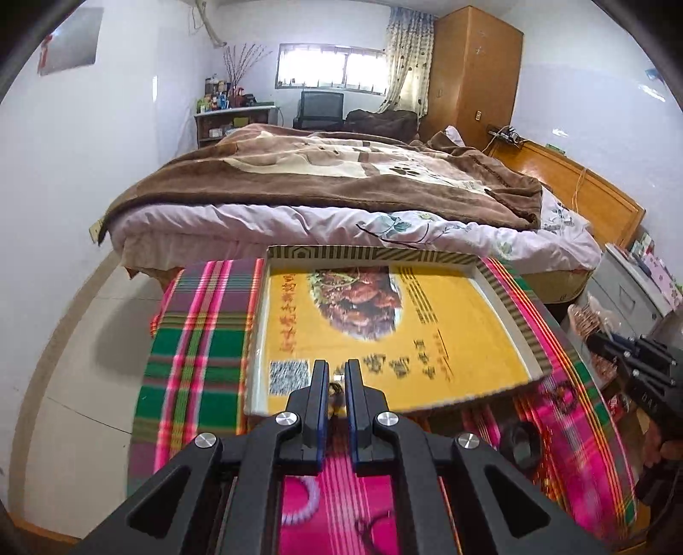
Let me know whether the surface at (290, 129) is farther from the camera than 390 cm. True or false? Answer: False.
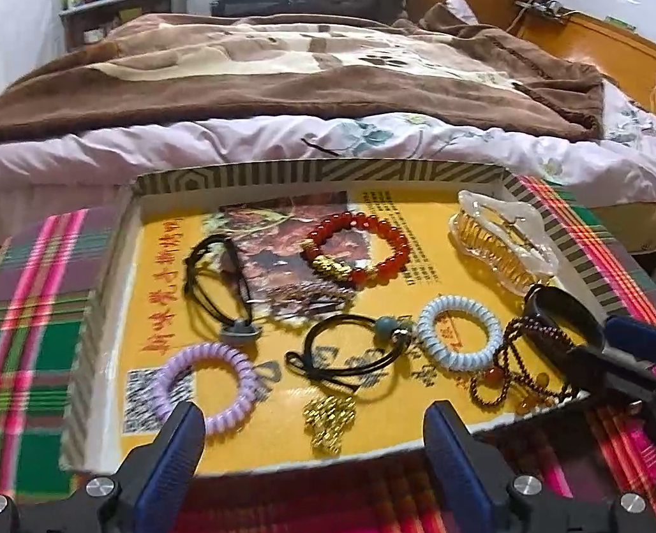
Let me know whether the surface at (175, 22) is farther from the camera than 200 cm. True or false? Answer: False.
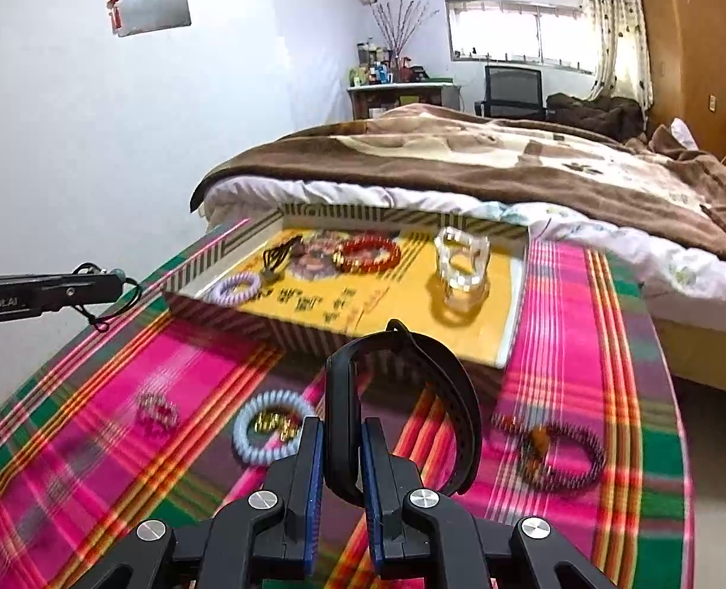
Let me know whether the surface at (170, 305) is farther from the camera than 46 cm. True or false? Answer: False.
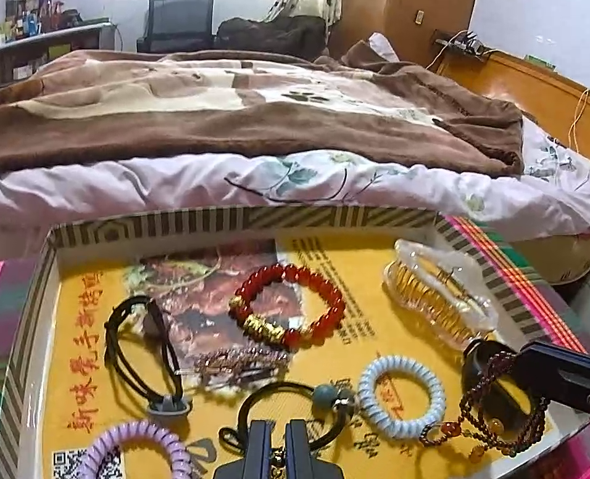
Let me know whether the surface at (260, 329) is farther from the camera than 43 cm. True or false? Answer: False.
